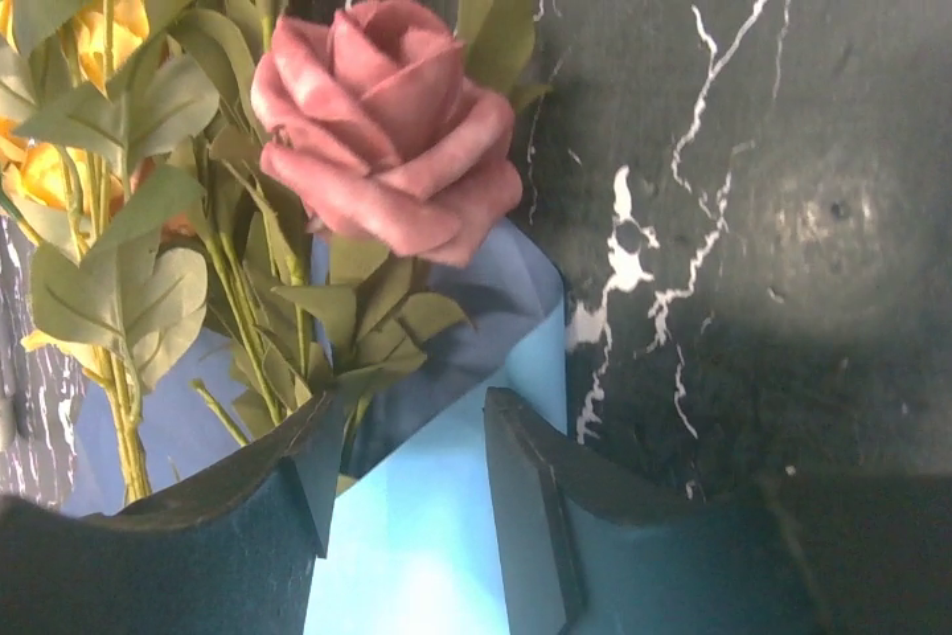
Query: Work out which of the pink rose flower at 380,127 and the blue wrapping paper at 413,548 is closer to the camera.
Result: the pink rose flower
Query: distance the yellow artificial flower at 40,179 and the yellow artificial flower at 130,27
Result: 5.9 cm
